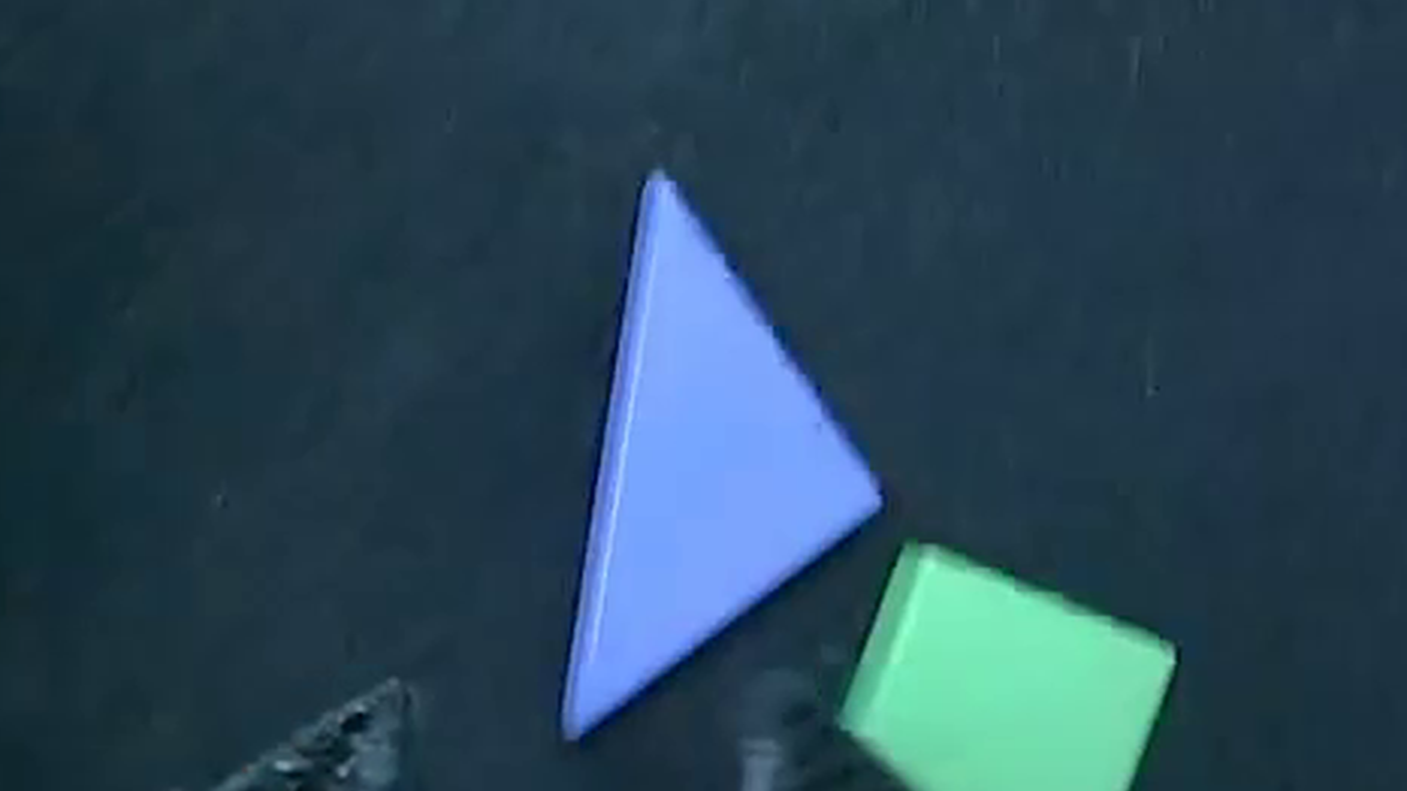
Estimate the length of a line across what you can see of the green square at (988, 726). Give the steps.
Actual size ≈ 4.0 cm
Edge pixels: (856, 673), (1130, 785)
Apparent size = √((1130 - 856)² + (785 - 673)²) = 296 px
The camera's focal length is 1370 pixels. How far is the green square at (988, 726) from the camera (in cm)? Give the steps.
Distance = focal length × actual size / apparent size = 1370 × 4.0 / 296 = 18.5 cm
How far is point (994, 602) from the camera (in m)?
0.179
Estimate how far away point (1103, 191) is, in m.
0.186
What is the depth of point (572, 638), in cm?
17.8
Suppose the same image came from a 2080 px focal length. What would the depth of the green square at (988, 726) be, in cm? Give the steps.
Distance = focal length × actual size / apparent size = 2080 × 4.0 / 296 = 28.1 cm
